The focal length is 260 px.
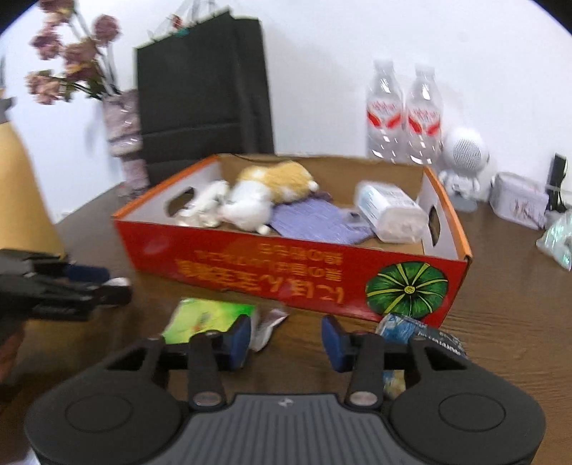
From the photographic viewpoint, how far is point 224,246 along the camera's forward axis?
0.20 meters

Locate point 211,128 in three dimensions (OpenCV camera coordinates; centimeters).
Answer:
(-12.0, -21.1, 38.6)

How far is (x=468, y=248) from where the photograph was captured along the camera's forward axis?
0.481 ft

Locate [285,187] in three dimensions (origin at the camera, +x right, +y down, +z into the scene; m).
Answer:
(0.000, -0.091, 0.333)

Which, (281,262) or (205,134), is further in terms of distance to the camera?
(205,134)

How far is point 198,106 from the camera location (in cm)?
37.1

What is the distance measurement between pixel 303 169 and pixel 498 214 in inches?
13.09

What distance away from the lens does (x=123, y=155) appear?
48.0 cm

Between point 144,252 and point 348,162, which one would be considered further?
point 348,162

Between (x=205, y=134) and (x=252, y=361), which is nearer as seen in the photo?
(x=252, y=361)

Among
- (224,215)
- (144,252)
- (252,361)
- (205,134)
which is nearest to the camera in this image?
(252,361)

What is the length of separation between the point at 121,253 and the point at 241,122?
25.7 cm

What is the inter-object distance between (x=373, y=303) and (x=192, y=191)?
0.949ft

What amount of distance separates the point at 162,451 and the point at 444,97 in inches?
19.92

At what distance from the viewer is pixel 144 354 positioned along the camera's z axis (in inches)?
3.02

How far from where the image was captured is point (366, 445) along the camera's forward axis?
1.59 inches

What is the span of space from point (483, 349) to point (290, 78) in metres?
0.49

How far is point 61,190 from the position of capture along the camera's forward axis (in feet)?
2.87

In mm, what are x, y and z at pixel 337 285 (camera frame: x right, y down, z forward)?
(37, 19, 184)

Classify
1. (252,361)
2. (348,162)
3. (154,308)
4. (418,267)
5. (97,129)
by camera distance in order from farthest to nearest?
(97,129) → (348,162) → (154,308) → (252,361) → (418,267)

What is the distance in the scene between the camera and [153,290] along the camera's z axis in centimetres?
24.5

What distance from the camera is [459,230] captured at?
166 mm

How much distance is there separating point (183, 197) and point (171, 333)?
8.59 inches
